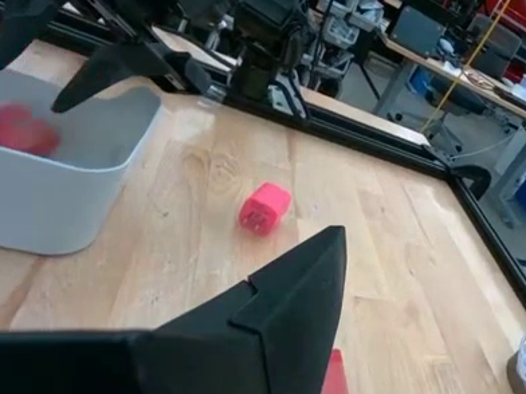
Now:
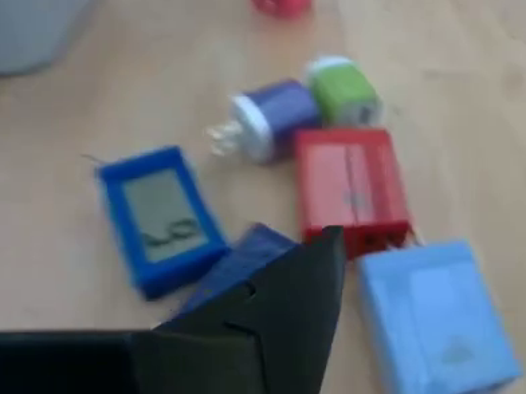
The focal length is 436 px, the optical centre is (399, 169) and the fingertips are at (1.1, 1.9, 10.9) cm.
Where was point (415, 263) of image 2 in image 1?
out of view
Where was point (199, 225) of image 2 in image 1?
out of view
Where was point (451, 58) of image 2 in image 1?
[372, 286]
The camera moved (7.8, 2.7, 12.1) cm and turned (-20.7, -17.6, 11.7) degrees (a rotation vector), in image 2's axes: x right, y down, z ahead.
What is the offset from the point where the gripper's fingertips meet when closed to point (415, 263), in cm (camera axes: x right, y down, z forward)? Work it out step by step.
Match in image 1: out of view, so can't triangulate
Depth ≈ 16.7 cm
Right of the camera = (x - centre x) × depth / focal length = (415 - 399) × 16.7 / 436 = 0.6 cm
Down from the camera = (y - centre y) × depth / focal length = (263 - 169) × 16.7 / 436 = 3.6 cm
From the fingertips = (right, down, depth) - fingertips = (0.6, 3.6, 16.7) - (1.1, 1.9, 10.9) = (-0.5, 1.7, 5.8) cm
Is that point where the fingertips would close? no
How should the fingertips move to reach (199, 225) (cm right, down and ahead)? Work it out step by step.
Match in image 1: out of view, so can't triangulate
Depth ≈ 17.8 cm
Right of the camera = (x - centre x) × depth / focal length = (199 - 399) × 17.8 / 436 = -8.2 cm
Down from the camera = (y - centre y) × depth / focal length = (225 - 169) × 17.8 / 436 = 2.3 cm
From the fingertips = (right, down, depth) - fingertips = (-8.2, 2.3, 17.8) - (1.1, 1.9, 10.9) = (-9.3, 0.4, 6.9) cm
Is that point where the fingertips would close? no
